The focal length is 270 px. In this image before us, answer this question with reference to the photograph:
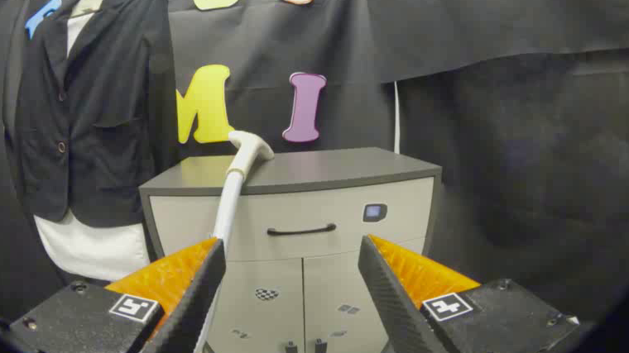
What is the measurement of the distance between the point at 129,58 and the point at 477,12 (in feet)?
3.208

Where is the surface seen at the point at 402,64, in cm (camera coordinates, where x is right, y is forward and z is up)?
(38.0, 100.1, 52.6)

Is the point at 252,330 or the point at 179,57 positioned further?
the point at 179,57

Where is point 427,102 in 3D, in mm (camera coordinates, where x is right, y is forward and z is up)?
(468, 1002, 334)

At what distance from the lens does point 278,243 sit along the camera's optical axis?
0.513 metres

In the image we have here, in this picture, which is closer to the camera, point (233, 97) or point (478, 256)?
point (478, 256)

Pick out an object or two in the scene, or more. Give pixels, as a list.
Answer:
- booth wall (503, 1)

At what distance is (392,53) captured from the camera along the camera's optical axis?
3.406 ft

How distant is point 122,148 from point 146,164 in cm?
7.7

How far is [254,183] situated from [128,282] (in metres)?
0.416

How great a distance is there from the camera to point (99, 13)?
0.394 m

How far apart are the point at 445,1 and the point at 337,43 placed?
59.9 cm

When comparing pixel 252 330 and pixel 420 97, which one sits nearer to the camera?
pixel 252 330

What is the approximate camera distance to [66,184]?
0.473 meters

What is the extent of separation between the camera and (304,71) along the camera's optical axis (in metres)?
1.130

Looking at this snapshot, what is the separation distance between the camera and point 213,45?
3.370ft

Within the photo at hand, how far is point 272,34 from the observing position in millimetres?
1052

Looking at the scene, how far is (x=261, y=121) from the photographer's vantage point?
115.4 cm
